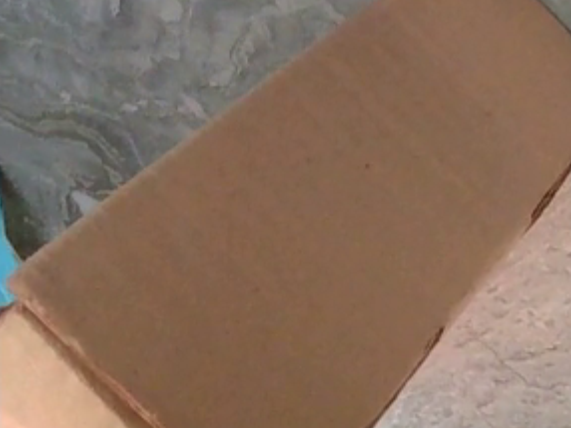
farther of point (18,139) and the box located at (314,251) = Point (18,139)
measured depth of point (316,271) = 97 millimetres
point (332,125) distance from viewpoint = 108 millimetres
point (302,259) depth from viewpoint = 97 millimetres
